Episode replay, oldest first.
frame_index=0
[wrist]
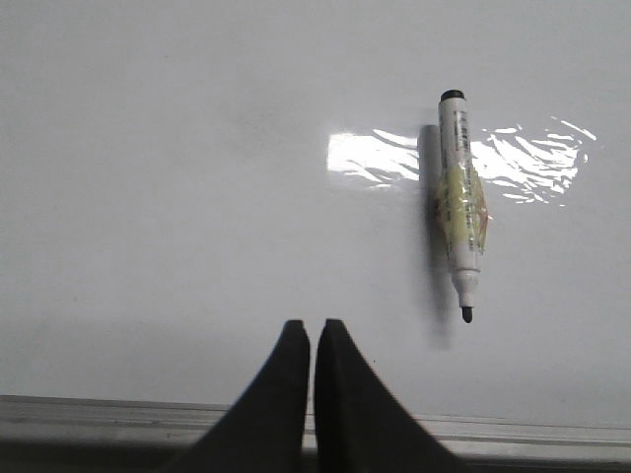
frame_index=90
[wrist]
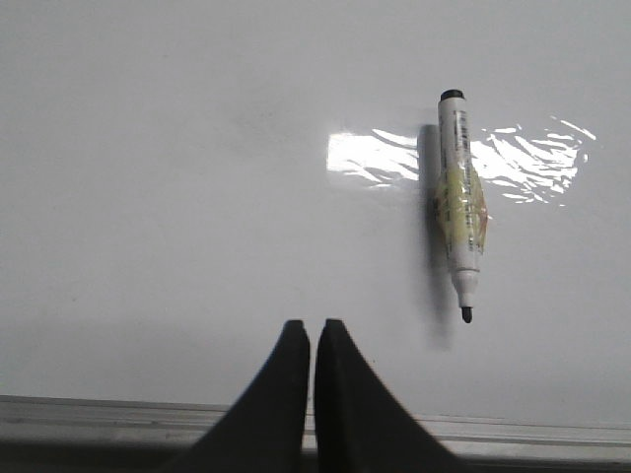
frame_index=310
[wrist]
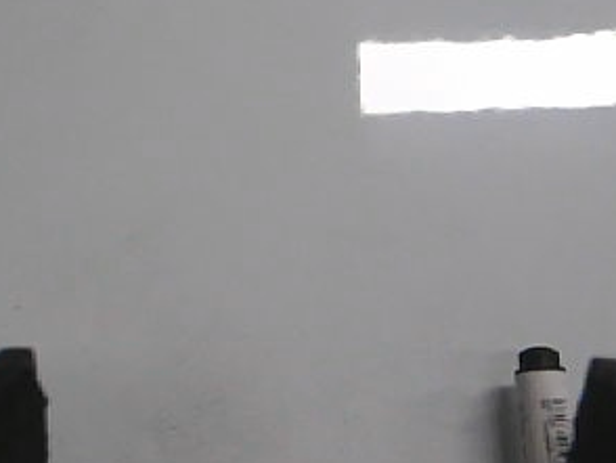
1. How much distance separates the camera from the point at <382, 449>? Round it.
14 in
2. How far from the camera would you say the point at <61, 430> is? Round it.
14 in
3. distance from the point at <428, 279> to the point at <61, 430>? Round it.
5 in
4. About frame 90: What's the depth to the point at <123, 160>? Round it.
11 in
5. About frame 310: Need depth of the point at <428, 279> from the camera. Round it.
14 in
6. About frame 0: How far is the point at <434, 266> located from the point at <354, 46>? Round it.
6 in
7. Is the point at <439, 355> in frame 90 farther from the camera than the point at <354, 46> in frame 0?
no
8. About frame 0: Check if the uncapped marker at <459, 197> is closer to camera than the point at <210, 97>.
yes
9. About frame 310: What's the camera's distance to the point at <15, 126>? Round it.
15 in
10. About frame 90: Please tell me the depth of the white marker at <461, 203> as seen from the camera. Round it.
10 in
